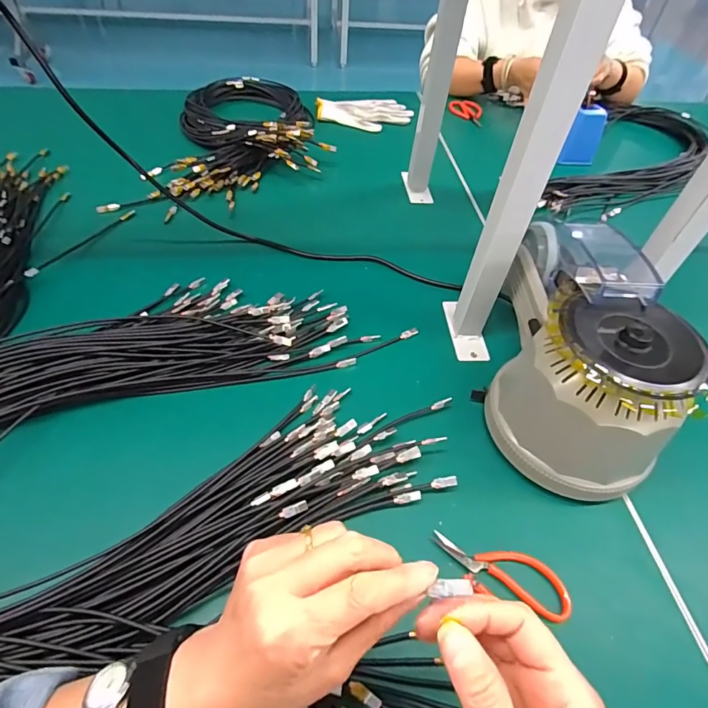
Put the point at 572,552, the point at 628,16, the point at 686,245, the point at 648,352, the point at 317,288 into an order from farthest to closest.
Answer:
the point at 628,16 > the point at 317,288 > the point at 686,245 > the point at 572,552 > the point at 648,352

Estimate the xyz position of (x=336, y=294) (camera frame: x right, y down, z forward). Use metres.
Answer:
(-0.023, -0.078, 0.575)

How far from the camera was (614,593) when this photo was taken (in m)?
0.369

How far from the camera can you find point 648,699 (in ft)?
1.077

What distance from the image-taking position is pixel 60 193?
702 mm

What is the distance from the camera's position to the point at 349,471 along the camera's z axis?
40.0cm

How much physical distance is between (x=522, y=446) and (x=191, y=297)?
0.422 metres

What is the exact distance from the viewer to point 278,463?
40.0 centimetres

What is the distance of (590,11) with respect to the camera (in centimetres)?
28.9

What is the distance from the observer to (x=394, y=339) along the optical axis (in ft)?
1.746

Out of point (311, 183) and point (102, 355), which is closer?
point (102, 355)

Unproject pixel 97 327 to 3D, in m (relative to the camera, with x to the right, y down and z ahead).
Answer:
(-0.291, -0.030, 0.497)

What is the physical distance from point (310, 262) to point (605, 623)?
0.508m

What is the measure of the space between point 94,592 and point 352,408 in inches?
10.36

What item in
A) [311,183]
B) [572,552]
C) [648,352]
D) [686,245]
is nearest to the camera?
[648,352]

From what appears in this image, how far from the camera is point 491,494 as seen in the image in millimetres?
415

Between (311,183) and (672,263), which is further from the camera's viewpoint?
(311,183)

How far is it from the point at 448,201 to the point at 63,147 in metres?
0.696

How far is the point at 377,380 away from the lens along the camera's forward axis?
48.8 centimetres

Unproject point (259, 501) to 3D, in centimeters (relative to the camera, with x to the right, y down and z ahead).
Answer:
(-8.1, 12.7, 37.5)

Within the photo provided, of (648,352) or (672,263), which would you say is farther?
(672,263)

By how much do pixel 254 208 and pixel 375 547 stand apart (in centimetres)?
61.9

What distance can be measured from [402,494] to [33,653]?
28.9cm
